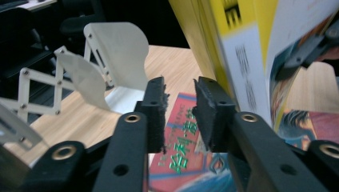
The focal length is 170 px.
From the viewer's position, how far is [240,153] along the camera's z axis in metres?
0.075

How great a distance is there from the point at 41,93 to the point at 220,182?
1.938 m

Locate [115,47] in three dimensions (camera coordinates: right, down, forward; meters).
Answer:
(-0.118, -0.106, 0.380)

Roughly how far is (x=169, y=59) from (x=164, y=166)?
1.239 ft

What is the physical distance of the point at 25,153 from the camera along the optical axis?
0.346 metres

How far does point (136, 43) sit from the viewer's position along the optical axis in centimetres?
34.8

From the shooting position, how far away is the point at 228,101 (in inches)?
3.31

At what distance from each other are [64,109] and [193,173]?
371 mm

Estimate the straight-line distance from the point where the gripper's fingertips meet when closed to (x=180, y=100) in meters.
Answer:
0.199

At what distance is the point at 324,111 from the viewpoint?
31.6cm

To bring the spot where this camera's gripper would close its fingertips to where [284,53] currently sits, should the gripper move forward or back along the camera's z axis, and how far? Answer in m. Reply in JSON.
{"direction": "forward", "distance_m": 0.020}

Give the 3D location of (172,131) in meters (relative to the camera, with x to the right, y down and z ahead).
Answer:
(0.004, 0.054, 0.267)

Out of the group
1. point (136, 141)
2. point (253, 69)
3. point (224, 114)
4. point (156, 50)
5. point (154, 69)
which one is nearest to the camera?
point (136, 141)

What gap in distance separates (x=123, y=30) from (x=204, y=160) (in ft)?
0.906

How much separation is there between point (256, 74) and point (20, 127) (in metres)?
0.304

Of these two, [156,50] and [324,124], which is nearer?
[324,124]

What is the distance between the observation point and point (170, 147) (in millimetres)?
249

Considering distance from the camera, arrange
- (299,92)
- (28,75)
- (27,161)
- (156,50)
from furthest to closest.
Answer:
1. (156,50)
2. (299,92)
3. (27,161)
4. (28,75)

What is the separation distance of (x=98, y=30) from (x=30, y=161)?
29.1 cm

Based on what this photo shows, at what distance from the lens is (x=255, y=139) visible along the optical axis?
63mm

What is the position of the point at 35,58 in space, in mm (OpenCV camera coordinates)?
(-1047, -298, 1345)

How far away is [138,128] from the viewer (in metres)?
0.069

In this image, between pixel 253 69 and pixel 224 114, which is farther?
pixel 253 69

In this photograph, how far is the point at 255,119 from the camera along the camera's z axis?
0.076m

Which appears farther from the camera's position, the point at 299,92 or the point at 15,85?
the point at 15,85

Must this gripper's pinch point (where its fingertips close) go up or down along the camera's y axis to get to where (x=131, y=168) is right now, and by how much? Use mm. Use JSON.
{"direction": "down", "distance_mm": 19}

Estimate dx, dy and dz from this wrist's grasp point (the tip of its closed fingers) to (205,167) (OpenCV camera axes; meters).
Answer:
(0.036, 0.090, 0.112)
